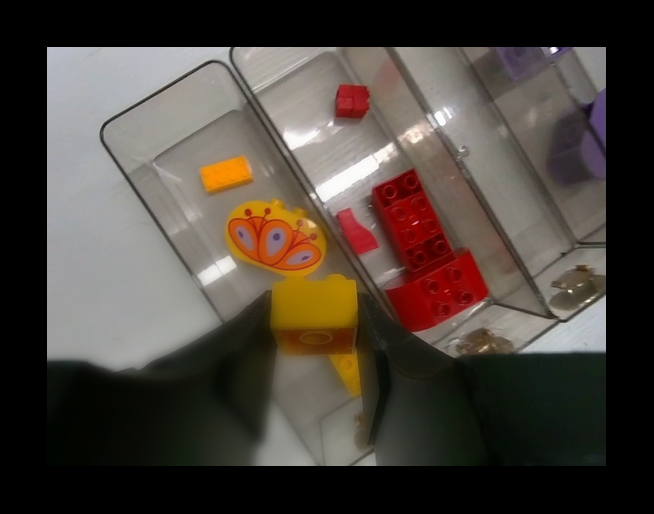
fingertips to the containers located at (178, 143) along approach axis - 13.1cm
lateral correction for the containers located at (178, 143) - Left 9.8cm
